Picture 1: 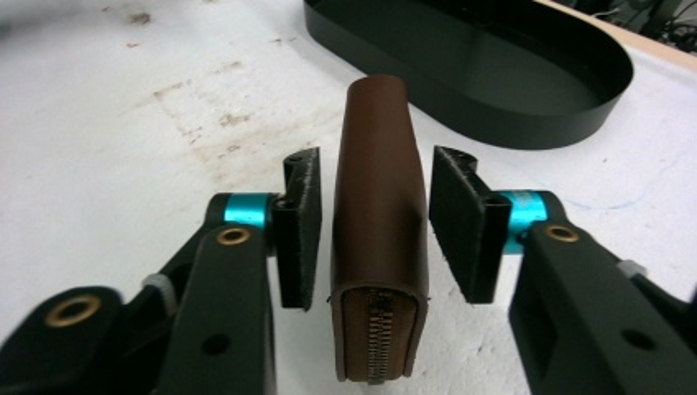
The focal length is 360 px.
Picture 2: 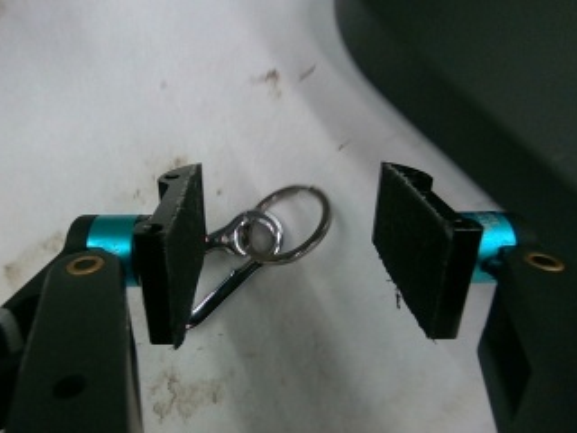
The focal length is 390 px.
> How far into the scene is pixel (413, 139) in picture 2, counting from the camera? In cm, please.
13.9 centimetres
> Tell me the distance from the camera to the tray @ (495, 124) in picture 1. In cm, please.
22.8 centimetres
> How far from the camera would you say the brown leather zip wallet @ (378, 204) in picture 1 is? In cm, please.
10.2 centimetres
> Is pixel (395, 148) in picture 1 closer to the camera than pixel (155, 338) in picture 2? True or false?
false
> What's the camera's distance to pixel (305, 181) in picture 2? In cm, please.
13.6 centimetres
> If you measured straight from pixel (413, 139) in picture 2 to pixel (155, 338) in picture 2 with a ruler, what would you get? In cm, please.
10.6 centimetres
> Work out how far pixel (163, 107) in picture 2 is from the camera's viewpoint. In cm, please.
15.2 centimetres
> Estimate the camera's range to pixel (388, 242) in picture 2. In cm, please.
11.2 centimetres
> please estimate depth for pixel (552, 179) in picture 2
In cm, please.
10.6 centimetres
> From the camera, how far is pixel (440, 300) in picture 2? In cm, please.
8.2 centimetres
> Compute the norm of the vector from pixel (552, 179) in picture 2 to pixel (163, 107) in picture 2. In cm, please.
13.1 centimetres
